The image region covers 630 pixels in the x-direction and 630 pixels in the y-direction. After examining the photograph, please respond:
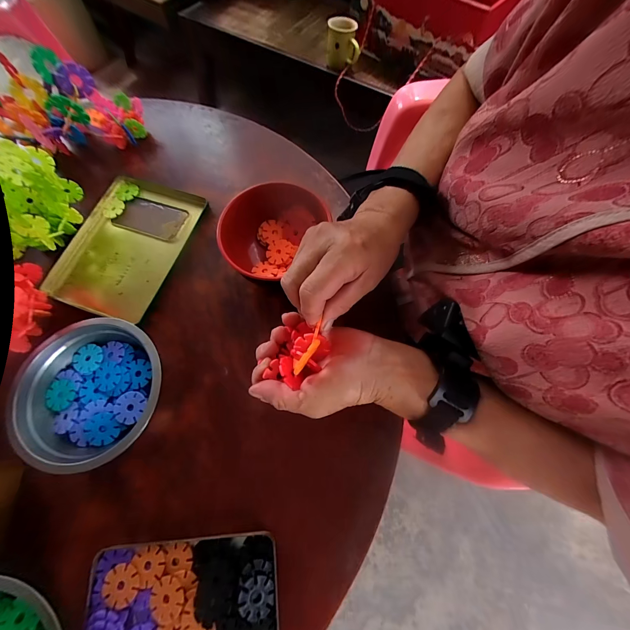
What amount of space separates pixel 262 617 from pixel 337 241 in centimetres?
32.1

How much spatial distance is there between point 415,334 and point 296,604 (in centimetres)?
30.1

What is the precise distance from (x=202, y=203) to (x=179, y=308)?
0.156 meters

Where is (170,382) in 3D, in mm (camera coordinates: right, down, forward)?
(-165, 77, 326)

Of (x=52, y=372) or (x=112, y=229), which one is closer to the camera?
(x=52, y=372)

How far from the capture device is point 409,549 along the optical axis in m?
0.704

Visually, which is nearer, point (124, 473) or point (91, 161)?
point (124, 473)

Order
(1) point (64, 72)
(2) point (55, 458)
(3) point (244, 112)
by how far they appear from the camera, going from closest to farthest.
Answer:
(2) point (55, 458) < (1) point (64, 72) < (3) point (244, 112)

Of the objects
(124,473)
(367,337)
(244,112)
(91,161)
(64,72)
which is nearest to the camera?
(367,337)

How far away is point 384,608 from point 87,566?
712 millimetres

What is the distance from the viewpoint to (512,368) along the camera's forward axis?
0.636 ft

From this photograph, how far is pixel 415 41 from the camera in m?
0.706

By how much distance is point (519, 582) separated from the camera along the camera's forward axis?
677mm

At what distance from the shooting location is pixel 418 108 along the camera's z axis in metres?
0.423

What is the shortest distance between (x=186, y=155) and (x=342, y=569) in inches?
21.63

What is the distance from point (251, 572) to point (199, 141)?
543 mm

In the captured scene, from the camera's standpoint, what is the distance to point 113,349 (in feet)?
1.058

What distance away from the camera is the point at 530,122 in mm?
176

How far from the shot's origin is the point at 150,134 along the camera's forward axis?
1.434 ft

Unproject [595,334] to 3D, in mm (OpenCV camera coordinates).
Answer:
(145, 10, 148)

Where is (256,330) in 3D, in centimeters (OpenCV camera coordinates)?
(-7.0, 1.8, 34.2)

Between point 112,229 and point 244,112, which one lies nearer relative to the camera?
point 112,229

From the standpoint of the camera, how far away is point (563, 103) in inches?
6.13
